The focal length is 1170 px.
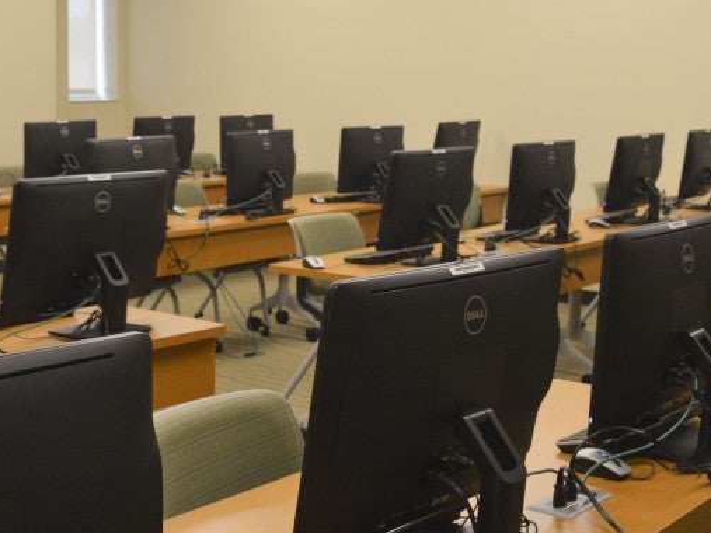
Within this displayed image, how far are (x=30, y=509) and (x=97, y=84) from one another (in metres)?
9.91

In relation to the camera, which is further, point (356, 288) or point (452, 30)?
point (452, 30)

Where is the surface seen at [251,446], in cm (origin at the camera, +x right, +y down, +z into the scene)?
(-20, 34, 221)

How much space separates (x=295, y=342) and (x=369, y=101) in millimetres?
3144

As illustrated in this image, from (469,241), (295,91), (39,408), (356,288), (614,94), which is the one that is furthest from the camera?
(295,91)

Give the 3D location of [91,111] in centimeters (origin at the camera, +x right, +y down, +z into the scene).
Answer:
(-238, -140, 1034)

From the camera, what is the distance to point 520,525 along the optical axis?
5.84ft

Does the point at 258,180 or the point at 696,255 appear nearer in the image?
the point at 696,255

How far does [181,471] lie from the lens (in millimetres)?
2054

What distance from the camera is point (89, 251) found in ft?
9.88

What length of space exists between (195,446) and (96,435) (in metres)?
0.99

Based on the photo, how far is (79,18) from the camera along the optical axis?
1032cm

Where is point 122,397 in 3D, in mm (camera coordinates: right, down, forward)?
(-231, 130, 1155)

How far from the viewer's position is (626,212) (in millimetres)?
6077

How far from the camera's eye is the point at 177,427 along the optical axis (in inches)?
81.4

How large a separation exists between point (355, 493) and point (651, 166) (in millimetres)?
4878

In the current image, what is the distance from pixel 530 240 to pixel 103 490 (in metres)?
4.26

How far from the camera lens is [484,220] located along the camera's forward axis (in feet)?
26.4

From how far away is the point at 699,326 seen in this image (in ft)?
7.43

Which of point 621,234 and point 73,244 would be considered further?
point 73,244

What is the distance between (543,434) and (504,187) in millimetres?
5855

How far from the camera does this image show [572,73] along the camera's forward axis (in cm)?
820

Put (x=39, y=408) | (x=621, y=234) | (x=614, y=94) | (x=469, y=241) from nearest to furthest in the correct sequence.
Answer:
(x=39, y=408) < (x=621, y=234) < (x=469, y=241) < (x=614, y=94)
